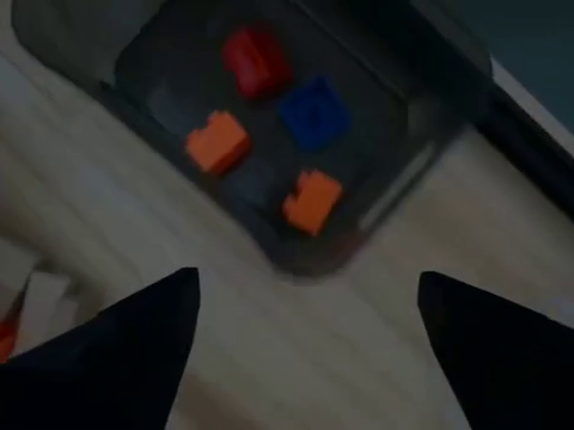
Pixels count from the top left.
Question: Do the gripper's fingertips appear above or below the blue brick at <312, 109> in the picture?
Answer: In the picture, the gripper's fingertips are below the blue brick at <312, 109>.

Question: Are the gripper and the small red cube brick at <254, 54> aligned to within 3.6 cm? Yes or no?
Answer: no

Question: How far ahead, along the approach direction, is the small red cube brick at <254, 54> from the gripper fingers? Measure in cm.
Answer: Approx. 14.1 cm.

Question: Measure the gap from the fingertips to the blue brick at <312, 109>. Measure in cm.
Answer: The blue brick at <312, 109> is 14.3 cm away.

